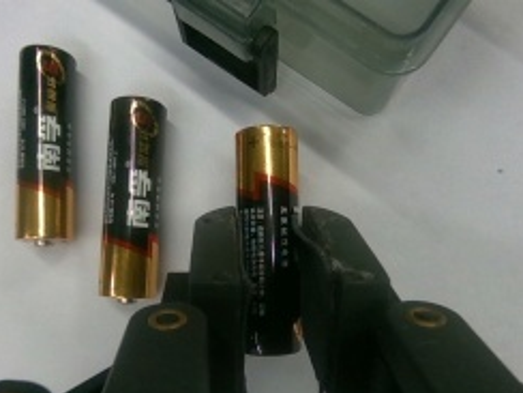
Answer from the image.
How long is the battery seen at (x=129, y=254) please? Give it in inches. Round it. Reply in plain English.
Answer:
The longest side of the battery seen at (x=129, y=254) is approximately 2 in.
